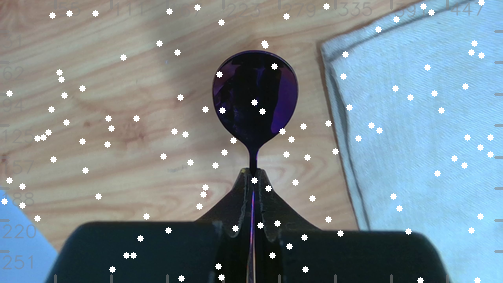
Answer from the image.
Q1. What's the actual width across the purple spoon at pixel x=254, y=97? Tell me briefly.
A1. The width of the purple spoon at pixel x=254, y=97 is 4.0 centimetres.

